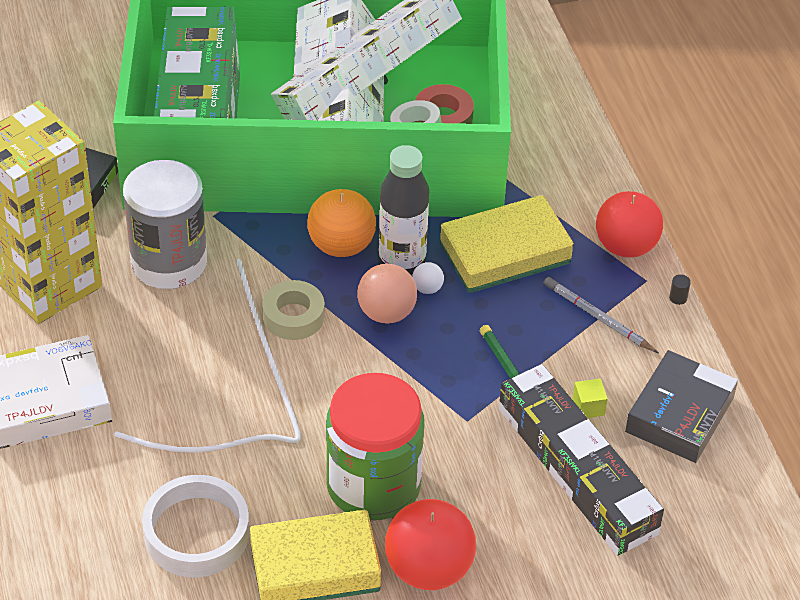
Along the viewing direction, how far away is the box located at <681, 406>? Use a full sentence. Answer: Measured from the camera, the box located at <681, 406> is 1.89 m away.
What is the distance between the camera and the pencil located at <598, 314>? Use a full sentence. Answer: The scene depth at the pencil located at <598, 314> is 1.99 m.
What's the as-the-crow-flies distance from the box located at <681, 406> to pixel <327, 234>? Use a full sentence. Answer: The box located at <681, 406> and pixel <327, 234> are 0.38 m apart.
Guess how far pixel <697, 396> is from the lens. Use a full sentence. Answer: The camera is separated from pixel <697, 396> by 1.90 m.
